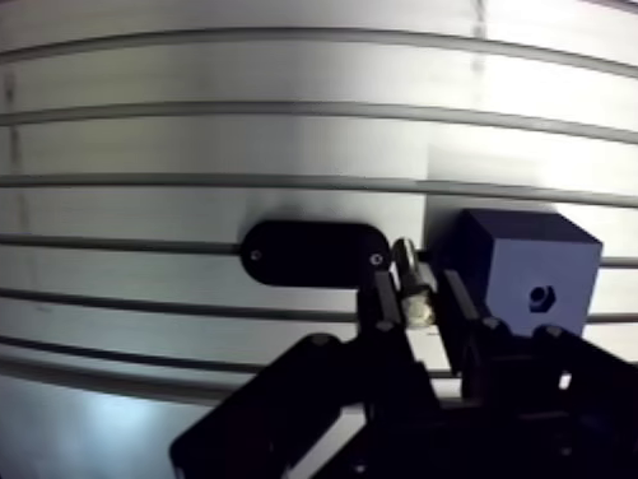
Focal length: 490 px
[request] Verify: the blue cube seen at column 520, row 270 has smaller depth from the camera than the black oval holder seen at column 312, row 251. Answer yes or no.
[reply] Yes.
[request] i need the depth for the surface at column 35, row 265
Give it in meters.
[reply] Somewhere near 0.357 m.
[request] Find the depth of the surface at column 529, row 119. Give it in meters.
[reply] Roughly 0.314 m.
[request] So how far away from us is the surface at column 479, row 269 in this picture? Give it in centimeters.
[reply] It's 28.6 cm away.
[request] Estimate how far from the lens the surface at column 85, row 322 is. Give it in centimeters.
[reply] About 37.1 cm.
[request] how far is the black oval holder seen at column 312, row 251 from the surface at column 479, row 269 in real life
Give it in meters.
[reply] About 0.110 m.
